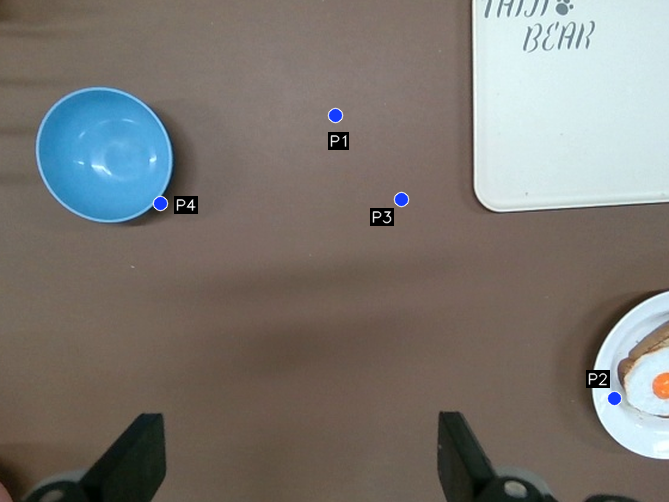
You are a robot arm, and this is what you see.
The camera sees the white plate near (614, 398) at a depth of 22.7 in.
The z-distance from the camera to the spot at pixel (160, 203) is 20.5 in.
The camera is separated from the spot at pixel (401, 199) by 21.1 in.
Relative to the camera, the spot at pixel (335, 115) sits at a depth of 20.3 in.
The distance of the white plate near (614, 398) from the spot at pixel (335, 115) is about 19.2 in.
